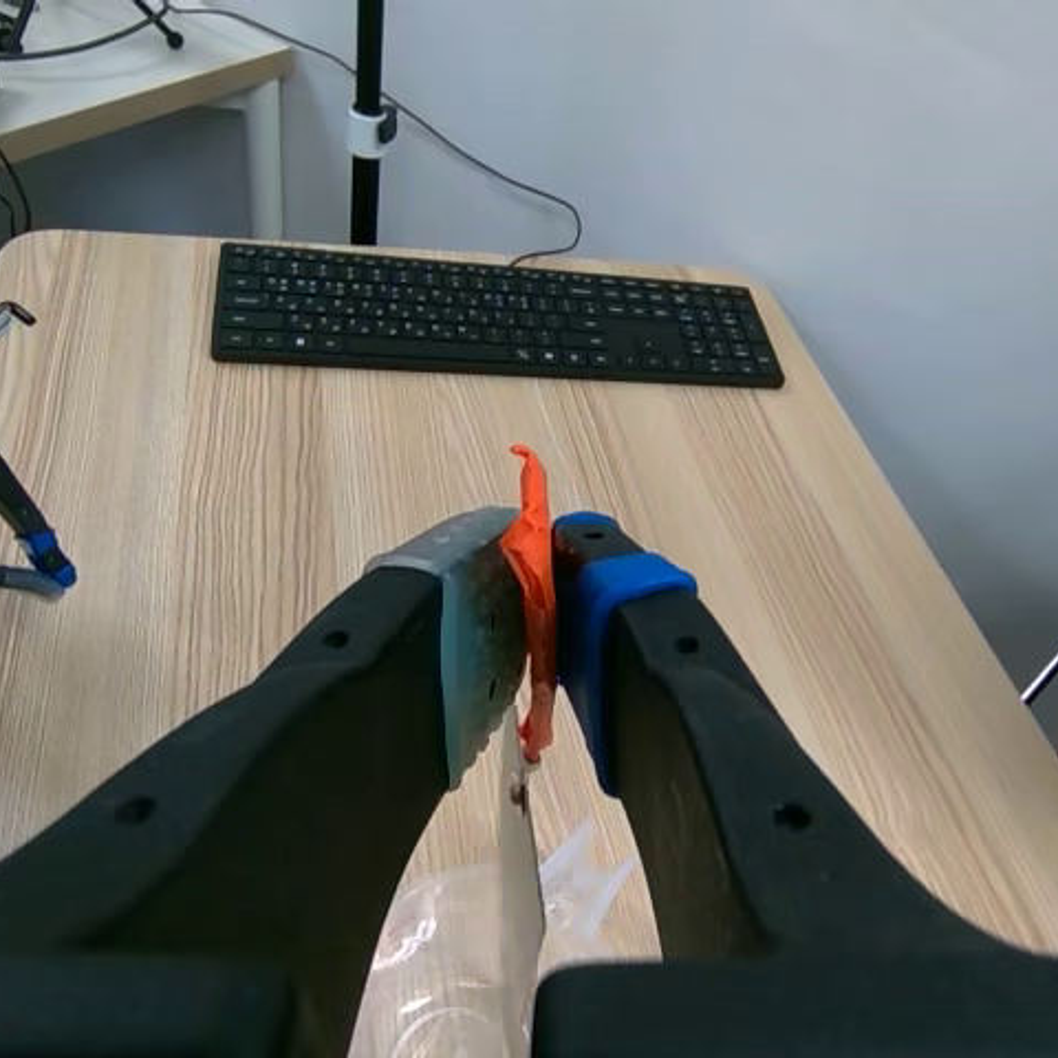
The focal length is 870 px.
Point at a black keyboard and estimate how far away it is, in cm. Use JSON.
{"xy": [292, 307], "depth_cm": 59.0}
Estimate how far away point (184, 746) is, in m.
0.070
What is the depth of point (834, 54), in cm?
66.3
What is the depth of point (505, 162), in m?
0.838
